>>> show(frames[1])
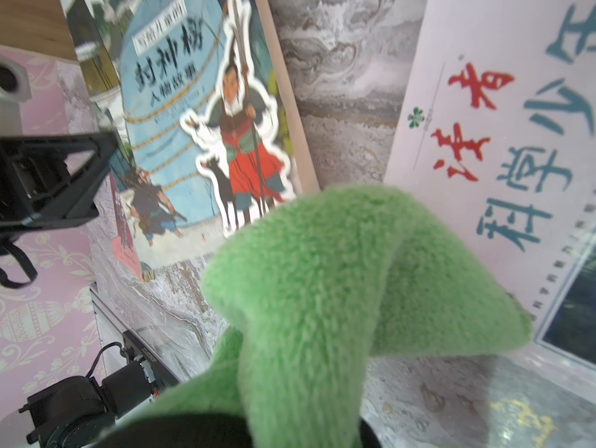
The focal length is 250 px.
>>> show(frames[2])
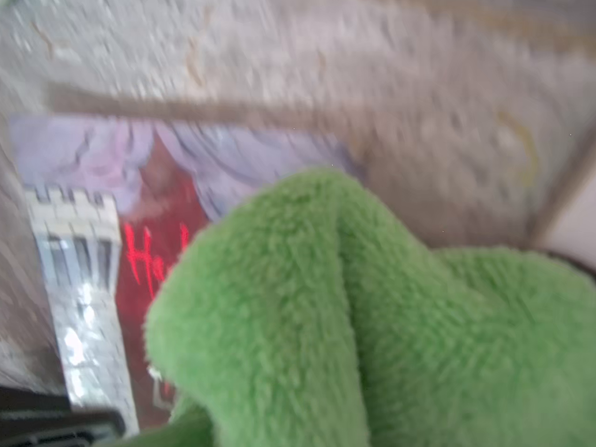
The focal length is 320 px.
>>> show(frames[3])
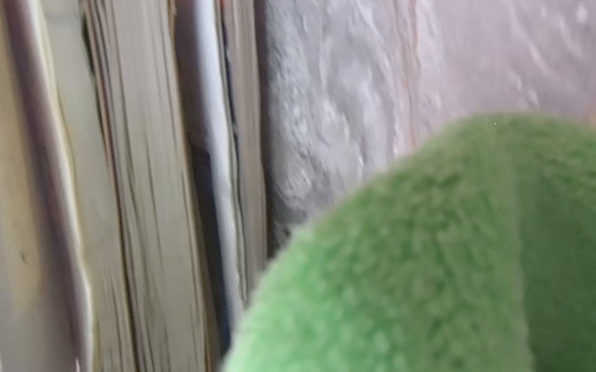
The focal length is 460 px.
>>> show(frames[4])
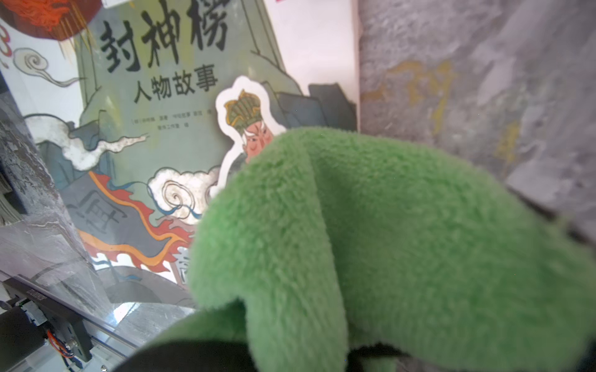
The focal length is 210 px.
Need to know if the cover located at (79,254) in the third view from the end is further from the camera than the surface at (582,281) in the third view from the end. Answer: Yes
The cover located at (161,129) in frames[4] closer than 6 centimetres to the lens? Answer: No
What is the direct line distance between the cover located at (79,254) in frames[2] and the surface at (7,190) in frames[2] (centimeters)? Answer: 5.4 centimetres
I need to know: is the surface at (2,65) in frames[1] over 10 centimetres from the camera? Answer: Yes
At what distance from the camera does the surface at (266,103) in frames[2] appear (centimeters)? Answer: 9.1 centimetres
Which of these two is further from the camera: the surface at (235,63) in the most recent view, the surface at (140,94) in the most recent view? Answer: The surface at (140,94) in the most recent view
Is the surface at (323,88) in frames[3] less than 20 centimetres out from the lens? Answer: Yes
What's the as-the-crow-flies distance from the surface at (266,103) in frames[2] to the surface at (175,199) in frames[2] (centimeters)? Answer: 4.7 centimetres
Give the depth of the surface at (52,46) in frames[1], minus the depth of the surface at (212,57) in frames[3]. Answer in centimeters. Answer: 12.3 centimetres
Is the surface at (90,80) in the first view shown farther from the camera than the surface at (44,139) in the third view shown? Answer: Yes
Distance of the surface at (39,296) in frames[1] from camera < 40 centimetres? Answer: No
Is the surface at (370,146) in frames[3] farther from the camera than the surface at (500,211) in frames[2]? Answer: Yes
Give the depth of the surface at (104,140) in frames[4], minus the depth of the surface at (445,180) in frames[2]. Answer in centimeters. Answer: 4.4 centimetres
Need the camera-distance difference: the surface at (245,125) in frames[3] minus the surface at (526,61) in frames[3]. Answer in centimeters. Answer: 8.2 centimetres
